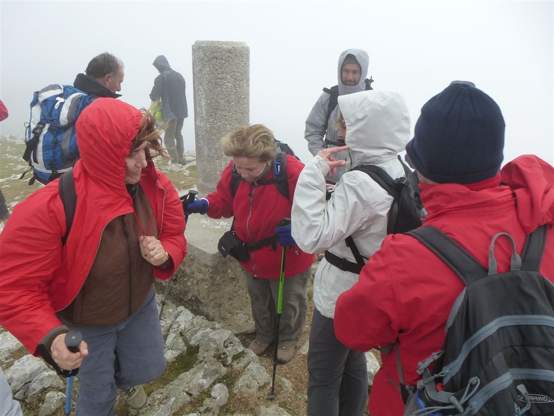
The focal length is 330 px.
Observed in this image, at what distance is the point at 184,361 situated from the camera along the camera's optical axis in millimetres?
3775

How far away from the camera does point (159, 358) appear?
274cm

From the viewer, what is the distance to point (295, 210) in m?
2.20

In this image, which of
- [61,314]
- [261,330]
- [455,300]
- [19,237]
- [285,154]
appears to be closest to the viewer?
[455,300]

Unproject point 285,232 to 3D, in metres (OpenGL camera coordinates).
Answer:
(0.08, -0.22, -2.98)

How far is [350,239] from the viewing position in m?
2.23

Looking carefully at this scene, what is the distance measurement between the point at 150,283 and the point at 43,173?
2.24 meters

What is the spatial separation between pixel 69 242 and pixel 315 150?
3.52 meters

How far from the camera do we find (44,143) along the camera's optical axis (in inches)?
143

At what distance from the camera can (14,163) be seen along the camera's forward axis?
1384cm

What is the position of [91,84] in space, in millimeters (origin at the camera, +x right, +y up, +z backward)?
(-2264, 1500, -4008)

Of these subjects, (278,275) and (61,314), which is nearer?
(61,314)

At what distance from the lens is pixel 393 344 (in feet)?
5.73

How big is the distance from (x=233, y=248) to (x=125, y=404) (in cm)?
179

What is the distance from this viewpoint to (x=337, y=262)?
235 centimetres

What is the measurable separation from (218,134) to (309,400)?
3815 mm

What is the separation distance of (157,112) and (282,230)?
22.4 ft

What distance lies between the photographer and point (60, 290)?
2117mm

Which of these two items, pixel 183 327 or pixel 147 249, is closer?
pixel 147 249

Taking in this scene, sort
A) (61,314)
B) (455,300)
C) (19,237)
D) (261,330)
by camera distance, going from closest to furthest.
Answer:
1. (455,300)
2. (19,237)
3. (61,314)
4. (261,330)

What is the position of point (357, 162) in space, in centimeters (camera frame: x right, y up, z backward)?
(54, 31, -223)

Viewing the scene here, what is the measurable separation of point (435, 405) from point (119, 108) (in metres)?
2.29
